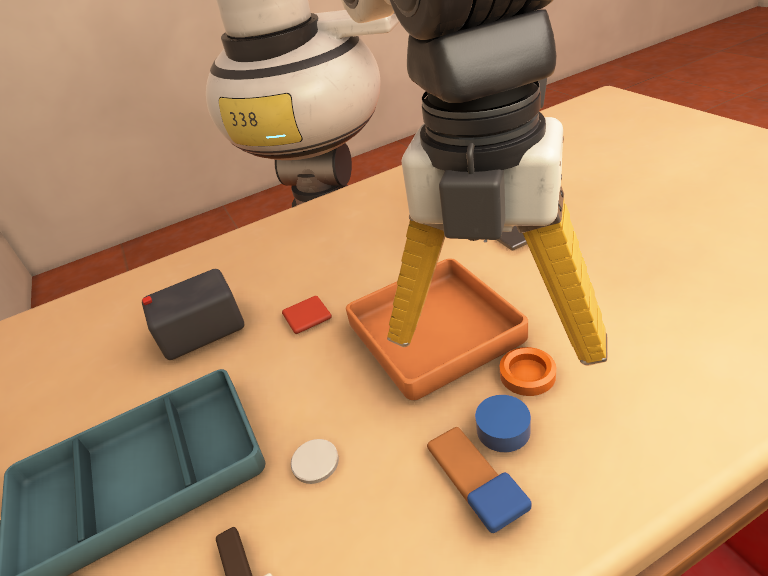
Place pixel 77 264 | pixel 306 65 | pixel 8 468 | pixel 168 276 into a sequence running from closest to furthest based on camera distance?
pixel 8 468
pixel 168 276
pixel 306 65
pixel 77 264

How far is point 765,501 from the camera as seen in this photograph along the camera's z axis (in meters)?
0.452

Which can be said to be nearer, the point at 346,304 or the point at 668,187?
the point at 346,304

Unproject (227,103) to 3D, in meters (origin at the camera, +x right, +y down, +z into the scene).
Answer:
(-0.273, -0.322, 0.947)

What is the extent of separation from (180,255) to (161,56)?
1690 millimetres

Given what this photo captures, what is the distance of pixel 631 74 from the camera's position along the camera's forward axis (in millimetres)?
3050

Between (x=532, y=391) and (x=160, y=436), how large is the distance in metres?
0.373

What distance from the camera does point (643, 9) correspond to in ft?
10.475

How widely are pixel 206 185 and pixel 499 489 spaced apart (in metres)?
2.352

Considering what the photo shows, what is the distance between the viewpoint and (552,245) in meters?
0.323

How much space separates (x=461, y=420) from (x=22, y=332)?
0.613 metres

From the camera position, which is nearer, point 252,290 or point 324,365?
point 324,365

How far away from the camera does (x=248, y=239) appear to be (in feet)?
2.753

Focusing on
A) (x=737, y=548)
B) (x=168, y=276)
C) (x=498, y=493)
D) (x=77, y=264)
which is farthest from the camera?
(x=77, y=264)

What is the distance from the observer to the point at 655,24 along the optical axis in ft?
10.807

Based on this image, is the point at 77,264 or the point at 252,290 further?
the point at 77,264

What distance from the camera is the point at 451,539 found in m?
0.425

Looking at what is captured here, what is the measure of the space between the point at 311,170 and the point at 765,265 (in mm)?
803

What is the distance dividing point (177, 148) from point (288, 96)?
5.417 ft

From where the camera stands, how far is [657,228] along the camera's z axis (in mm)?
695

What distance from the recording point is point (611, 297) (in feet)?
1.998

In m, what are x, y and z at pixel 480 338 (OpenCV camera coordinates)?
(0.104, 0.054, 0.585)

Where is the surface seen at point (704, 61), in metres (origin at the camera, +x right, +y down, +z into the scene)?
(1.785, -1.261, 3.027)
